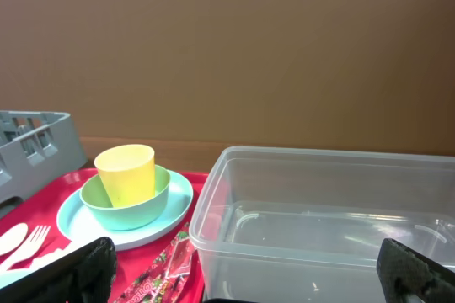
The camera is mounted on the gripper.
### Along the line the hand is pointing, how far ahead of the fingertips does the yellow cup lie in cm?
21.9 centimeters

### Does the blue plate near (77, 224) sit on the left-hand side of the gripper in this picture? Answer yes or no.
yes

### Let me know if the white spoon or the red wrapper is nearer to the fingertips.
the red wrapper

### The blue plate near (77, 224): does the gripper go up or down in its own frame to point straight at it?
down

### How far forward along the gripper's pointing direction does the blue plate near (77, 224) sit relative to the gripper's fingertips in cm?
21.8 centimeters

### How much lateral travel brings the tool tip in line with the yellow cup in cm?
left by 15.5 centimeters

